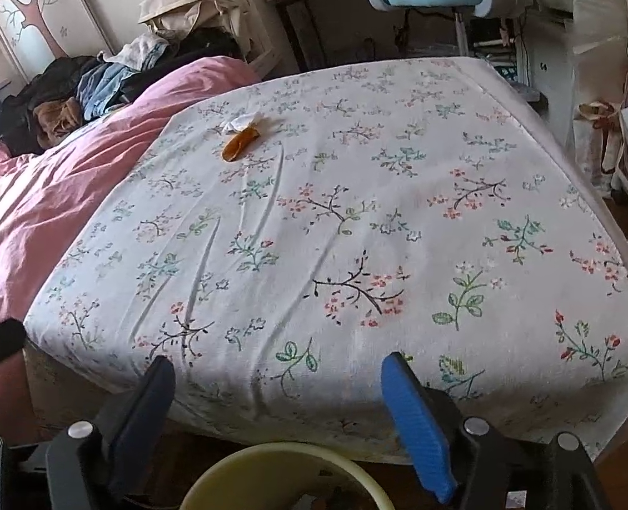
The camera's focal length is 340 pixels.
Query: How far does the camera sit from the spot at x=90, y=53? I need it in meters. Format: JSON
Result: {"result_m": 1.069}
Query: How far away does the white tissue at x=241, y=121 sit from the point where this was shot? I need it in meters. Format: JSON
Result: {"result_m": 0.407}
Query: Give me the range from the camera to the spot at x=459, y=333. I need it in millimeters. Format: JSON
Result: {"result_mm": 149}
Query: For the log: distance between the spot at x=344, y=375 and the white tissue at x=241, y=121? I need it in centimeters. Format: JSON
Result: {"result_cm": 35.6}
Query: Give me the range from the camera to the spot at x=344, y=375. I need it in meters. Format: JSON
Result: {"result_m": 0.154}
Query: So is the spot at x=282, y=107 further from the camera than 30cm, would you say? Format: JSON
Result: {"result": true}
